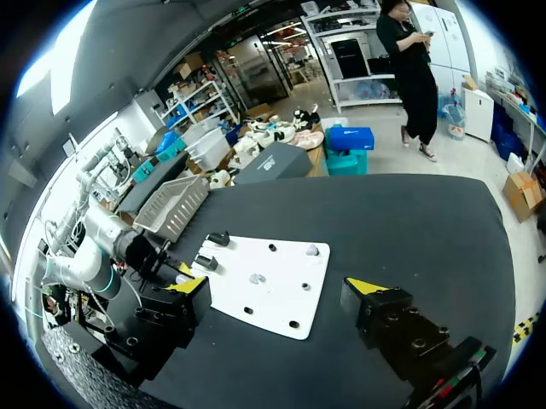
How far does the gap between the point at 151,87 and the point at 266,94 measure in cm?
335.2

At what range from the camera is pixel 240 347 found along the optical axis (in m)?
0.227

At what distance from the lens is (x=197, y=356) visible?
0.759 feet

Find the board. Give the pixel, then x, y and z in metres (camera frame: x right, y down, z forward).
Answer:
(231, 282), at (-0.084, 0.128, 0.311)

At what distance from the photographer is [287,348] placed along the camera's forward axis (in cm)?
20.4

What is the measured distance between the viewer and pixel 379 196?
31.1cm

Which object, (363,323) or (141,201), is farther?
(141,201)

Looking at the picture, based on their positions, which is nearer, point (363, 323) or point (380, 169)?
point (363, 323)

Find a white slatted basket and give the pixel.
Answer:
(171, 205)

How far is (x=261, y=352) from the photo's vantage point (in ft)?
0.695

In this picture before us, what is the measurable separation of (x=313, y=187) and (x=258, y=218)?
0.476 ft

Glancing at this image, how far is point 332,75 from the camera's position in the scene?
214.5cm

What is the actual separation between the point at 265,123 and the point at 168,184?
89.7 cm

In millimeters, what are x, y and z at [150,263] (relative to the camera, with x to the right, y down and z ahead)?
(-266, 105, 302)

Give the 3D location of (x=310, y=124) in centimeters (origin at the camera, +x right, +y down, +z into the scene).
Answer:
(24.0, -62.8, 114.0)

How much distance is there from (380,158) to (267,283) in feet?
5.622

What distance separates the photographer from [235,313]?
10.48 inches

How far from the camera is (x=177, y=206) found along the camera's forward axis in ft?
1.620

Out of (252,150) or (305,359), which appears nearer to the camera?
(305,359)
